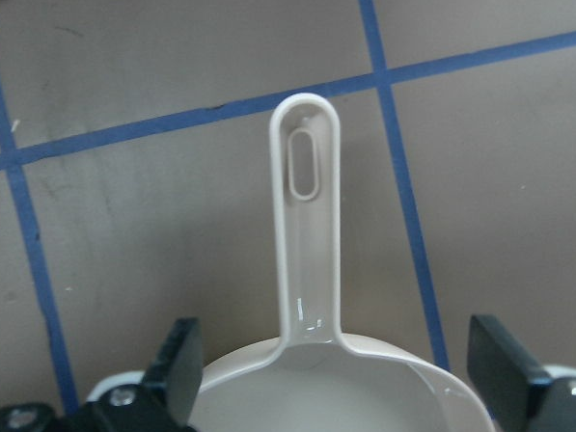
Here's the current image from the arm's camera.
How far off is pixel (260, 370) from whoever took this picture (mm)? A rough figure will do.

294

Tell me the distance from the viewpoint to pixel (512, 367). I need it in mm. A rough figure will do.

111

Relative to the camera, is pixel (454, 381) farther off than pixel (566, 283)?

No

